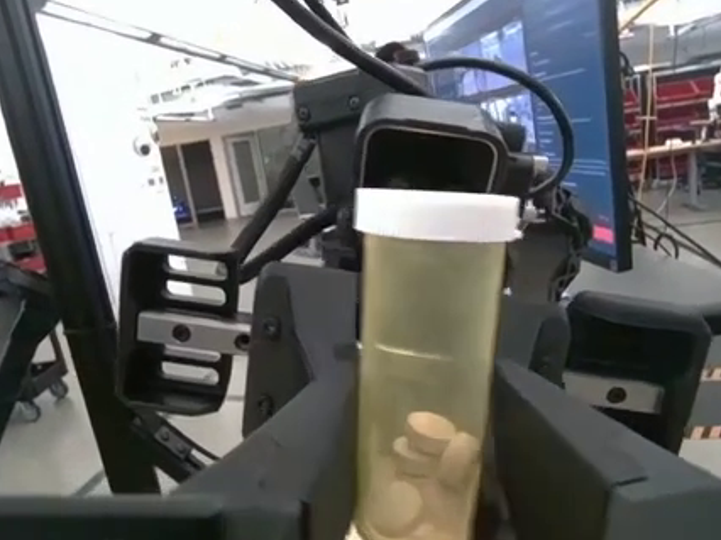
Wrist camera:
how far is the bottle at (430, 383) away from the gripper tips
17 mm
